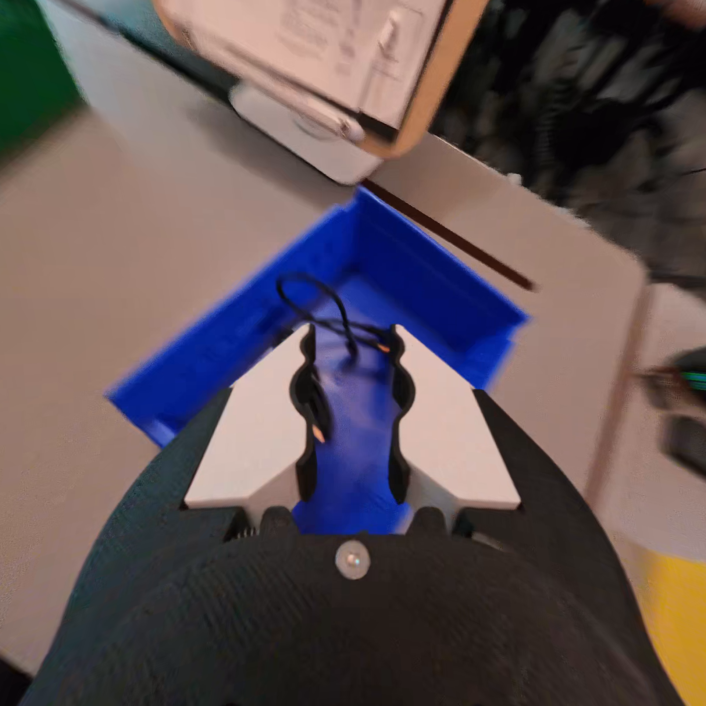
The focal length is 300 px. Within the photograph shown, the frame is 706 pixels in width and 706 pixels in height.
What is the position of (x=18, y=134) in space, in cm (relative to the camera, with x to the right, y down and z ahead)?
(-39.6, -25.9, 35.1)

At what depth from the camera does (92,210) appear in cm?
34.8

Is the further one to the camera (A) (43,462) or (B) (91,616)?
(A) (43,462)

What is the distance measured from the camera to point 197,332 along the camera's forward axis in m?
0.227

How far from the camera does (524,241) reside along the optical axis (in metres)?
0.452

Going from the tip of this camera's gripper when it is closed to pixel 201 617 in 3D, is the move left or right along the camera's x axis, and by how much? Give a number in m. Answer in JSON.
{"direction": "left", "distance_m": 0.022}

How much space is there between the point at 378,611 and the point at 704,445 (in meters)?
0.568

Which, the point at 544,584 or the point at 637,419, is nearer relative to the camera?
the point at 544,584

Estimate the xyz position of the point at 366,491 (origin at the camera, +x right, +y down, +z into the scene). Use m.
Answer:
(0.014, 0.141, 0.302)

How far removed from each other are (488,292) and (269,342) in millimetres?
236

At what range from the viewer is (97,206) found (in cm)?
35.0

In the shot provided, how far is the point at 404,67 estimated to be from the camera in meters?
0.284

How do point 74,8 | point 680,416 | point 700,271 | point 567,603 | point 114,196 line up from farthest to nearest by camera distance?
point 700,271 → point 74,8 → point 680,416 → point 114,196 → point 567,603

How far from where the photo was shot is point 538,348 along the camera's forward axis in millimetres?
398

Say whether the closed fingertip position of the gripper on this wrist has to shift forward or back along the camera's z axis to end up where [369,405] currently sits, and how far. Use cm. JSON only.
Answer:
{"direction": "forward", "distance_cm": 17.9}

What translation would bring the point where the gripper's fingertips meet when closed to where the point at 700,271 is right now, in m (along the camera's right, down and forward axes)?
(1.853, -0.418, 1.426)

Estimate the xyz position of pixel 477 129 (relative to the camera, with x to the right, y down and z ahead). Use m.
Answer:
(0.671, -1.201, 1.592)

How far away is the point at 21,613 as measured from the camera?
0.760 feet

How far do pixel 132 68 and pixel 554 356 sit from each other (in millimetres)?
720

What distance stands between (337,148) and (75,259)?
364mm

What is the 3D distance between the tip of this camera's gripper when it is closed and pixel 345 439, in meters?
0.195

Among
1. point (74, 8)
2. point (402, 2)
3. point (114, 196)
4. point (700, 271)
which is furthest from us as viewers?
point (700, 271)

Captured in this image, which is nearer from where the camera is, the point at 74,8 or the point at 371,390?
the point at 371,390

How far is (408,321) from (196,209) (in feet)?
0.990

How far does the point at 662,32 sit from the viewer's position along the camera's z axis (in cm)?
109.7

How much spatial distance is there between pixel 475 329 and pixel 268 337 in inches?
9.09

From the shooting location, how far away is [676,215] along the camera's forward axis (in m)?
1.681
